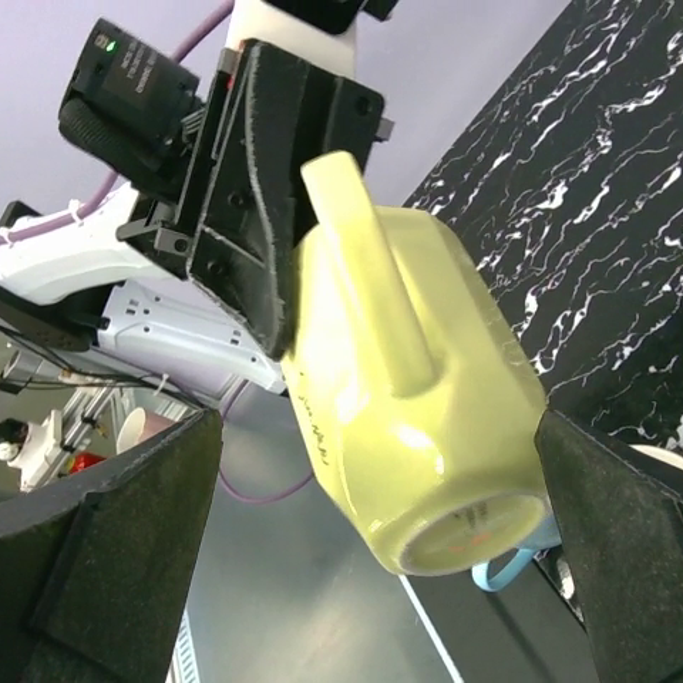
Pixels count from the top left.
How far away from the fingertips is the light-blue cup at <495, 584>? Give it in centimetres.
35.1 cm.
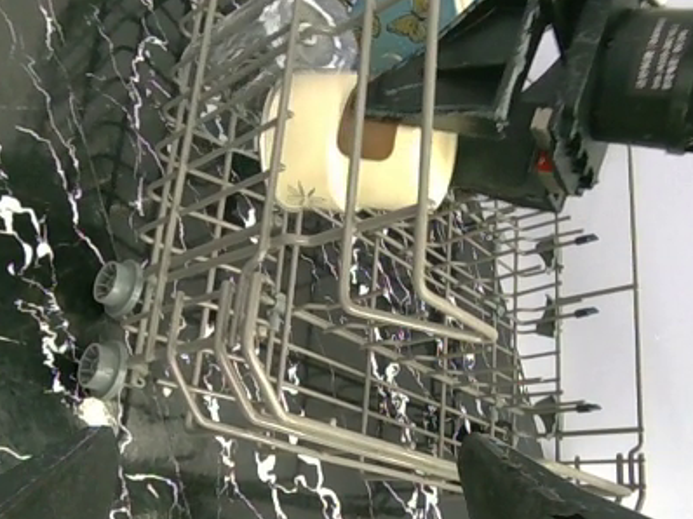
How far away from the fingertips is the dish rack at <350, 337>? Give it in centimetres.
42.9 cm.
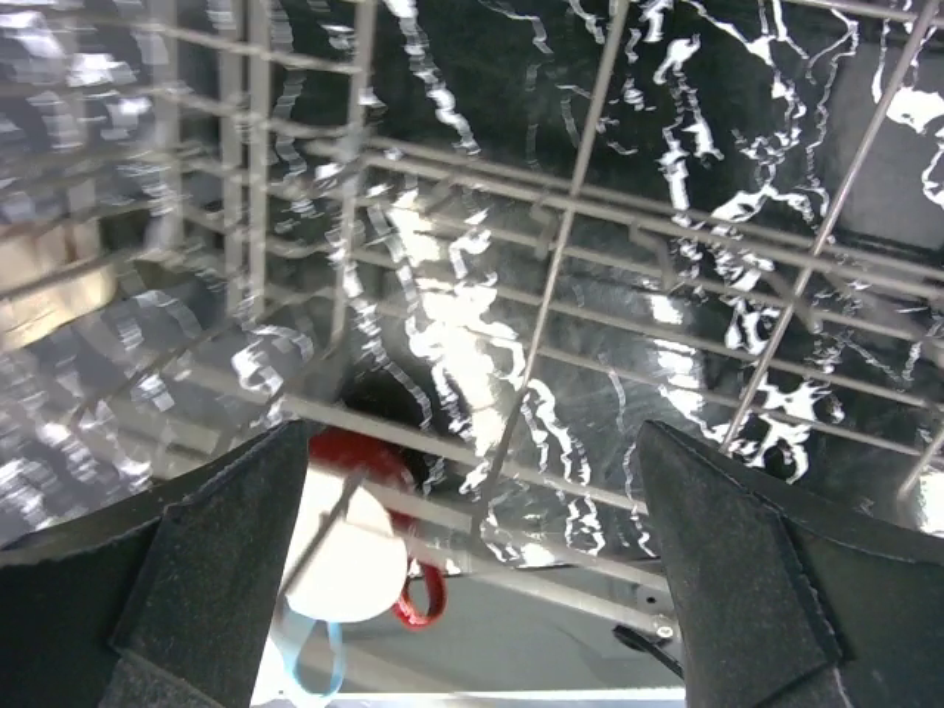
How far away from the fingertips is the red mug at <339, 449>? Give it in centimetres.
20.8 cm.
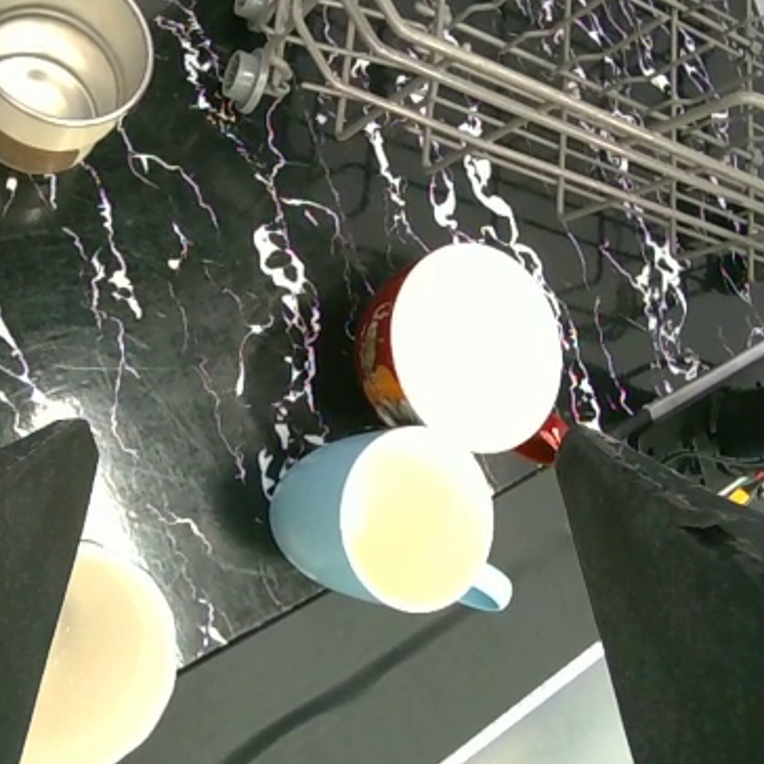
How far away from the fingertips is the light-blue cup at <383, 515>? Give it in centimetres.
24.6 cm.
